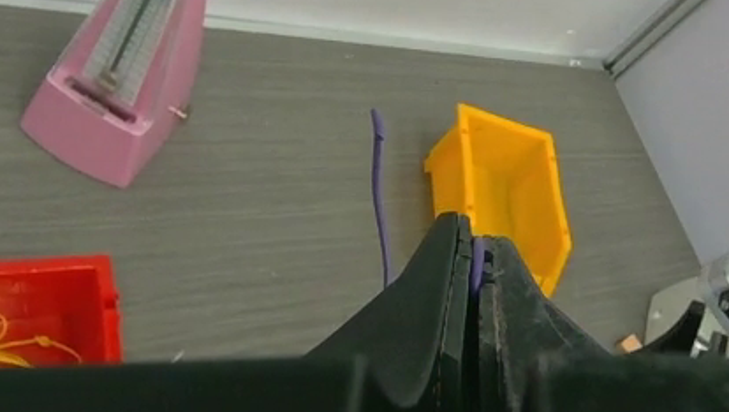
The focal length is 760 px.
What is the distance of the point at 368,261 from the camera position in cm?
72.1

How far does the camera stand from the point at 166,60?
571 millimetres

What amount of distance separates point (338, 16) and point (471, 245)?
0.750 metres

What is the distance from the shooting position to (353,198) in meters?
0.749

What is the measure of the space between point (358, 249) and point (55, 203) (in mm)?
252

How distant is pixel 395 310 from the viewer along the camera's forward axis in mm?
97

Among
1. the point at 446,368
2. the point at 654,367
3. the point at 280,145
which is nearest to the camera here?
the point at 654,367

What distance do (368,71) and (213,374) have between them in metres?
0.823

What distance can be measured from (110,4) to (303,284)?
0.274 metres

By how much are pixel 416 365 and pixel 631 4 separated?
1.007 metres

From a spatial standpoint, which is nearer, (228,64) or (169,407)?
(169,407)

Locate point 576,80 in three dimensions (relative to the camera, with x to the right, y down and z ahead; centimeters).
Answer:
(29.5, -17.5, 102.1)

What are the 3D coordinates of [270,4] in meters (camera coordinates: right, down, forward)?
(-0.095, -0.209, 0.798)

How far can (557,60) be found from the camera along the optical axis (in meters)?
1.027

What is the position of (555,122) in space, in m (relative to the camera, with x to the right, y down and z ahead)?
(0.246, -0.107, 0.953)

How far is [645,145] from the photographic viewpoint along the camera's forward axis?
3.445 ft

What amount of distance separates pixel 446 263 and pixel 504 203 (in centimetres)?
73.1

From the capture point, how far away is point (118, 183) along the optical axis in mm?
645

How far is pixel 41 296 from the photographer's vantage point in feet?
1.760

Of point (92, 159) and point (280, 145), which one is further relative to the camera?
point (280, 145)

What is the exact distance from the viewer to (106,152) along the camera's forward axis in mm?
621

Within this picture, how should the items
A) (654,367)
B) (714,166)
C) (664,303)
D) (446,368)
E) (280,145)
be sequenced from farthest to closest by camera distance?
(714,166)
(664,303)
(280,145)
(446,368)
(654,367)

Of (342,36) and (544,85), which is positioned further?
(544,85)
